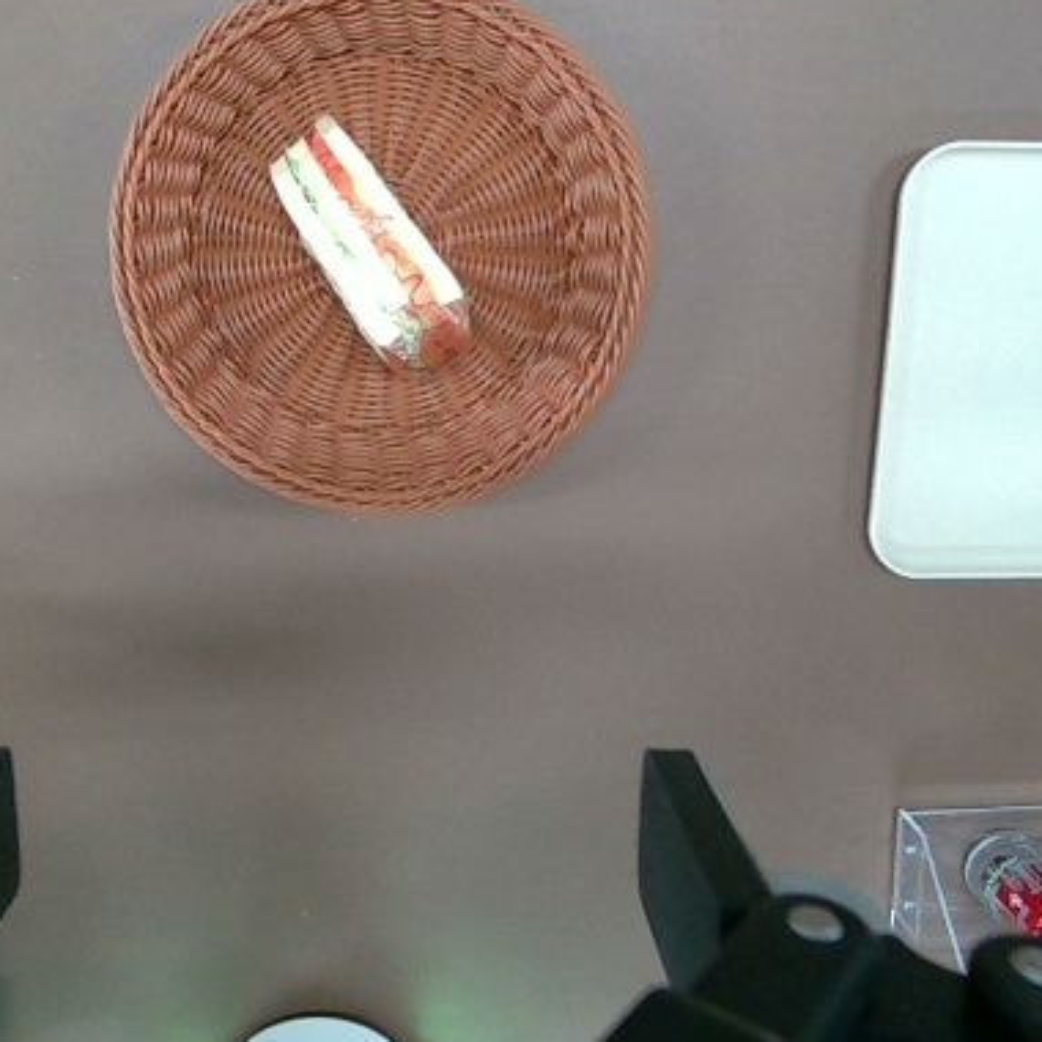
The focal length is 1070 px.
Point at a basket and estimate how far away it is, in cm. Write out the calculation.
Location: (193, 303)
Edge pixels: (111, 239), (648, 239)
Span in pixels = 648 - 111 = 537 px
True span ≈ 28.9 cm
Depth = focal length · true span / span in pixels = 1070 · 28.9 / 537 = 57.6 cm
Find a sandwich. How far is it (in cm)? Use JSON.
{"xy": [368, 248], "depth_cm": 52.8}
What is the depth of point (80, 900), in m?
0.71
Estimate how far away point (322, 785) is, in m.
0.70
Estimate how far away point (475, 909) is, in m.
0.72
